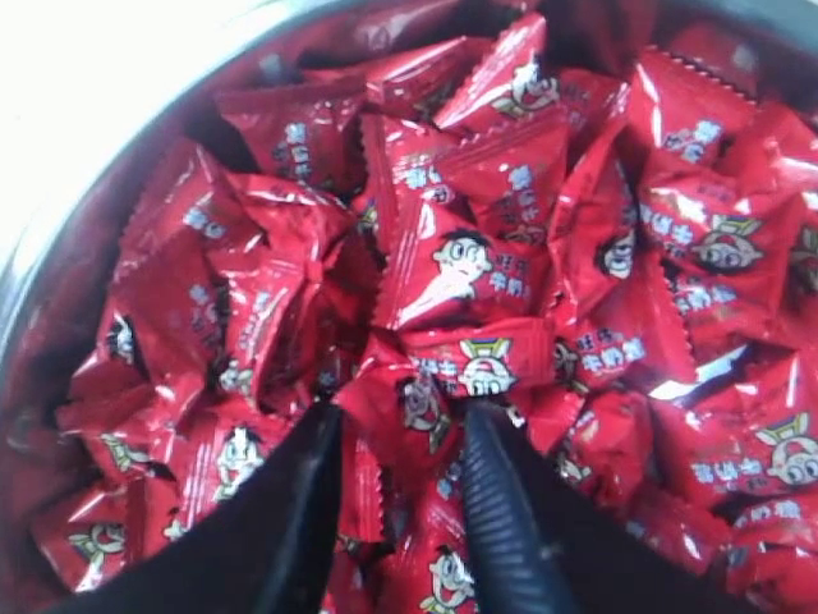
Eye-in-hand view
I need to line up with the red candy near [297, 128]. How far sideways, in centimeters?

left: 2.4 centimeters

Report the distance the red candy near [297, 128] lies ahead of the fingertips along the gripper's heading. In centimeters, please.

approximately 4.4 centimeters

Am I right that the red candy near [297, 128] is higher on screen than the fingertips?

yes

